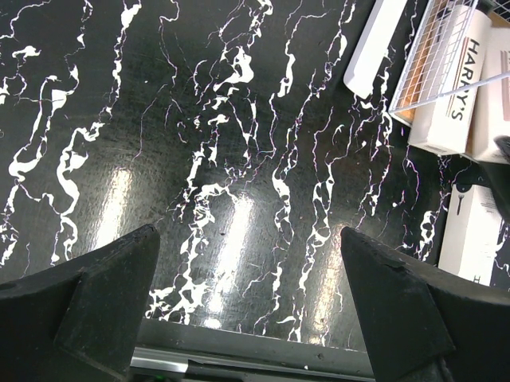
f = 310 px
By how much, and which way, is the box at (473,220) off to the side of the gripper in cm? Something like 27.7 centimetres right.
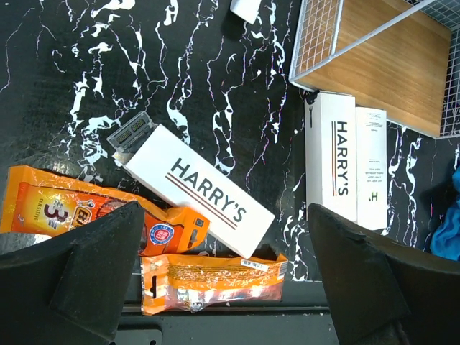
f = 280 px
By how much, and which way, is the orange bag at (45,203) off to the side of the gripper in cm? Something like 16.0 centimetres left.
